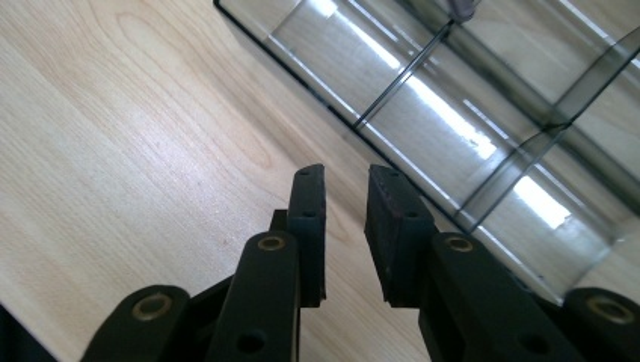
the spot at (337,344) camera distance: 5.9 in
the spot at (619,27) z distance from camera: 5.8 in
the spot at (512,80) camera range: 5.8 in
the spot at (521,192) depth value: 5.8 in
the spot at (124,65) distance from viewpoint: 6.1 in
